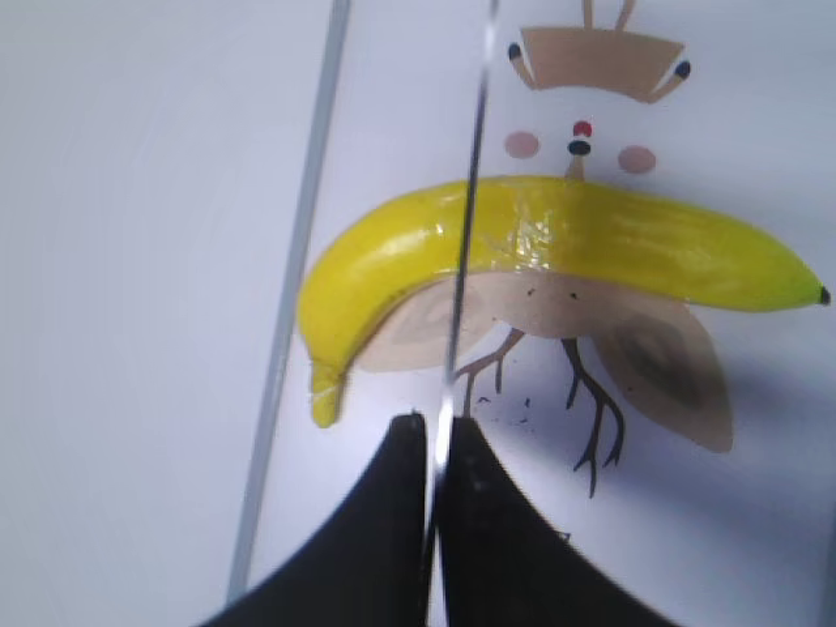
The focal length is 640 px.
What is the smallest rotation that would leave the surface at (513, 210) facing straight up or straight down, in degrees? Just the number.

36

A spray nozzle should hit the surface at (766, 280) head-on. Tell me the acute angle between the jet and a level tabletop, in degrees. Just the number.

71

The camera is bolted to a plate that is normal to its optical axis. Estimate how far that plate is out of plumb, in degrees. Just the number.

76

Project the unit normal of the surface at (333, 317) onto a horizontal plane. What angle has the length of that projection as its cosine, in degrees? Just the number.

77

